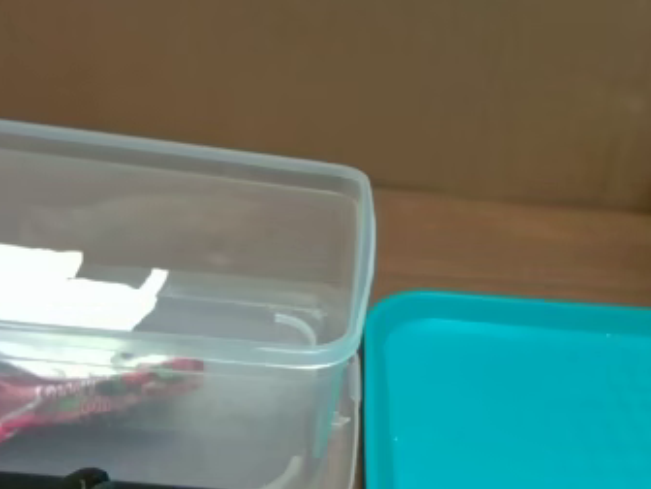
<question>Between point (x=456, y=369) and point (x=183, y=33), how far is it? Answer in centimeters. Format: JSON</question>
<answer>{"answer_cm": 37.4}</answer>
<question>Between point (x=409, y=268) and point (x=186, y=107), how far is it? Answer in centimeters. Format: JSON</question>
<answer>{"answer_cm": 25.9}</answer>
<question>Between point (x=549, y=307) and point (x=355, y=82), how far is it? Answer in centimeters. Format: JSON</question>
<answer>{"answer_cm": 27.7}</answer>
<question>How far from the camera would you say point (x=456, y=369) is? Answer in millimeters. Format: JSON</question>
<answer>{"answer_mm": 380}</answer>
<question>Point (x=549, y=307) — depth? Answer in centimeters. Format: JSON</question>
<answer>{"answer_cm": 42.4}</answer>
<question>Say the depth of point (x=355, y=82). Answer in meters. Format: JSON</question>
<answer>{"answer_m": 0.580}</answer>
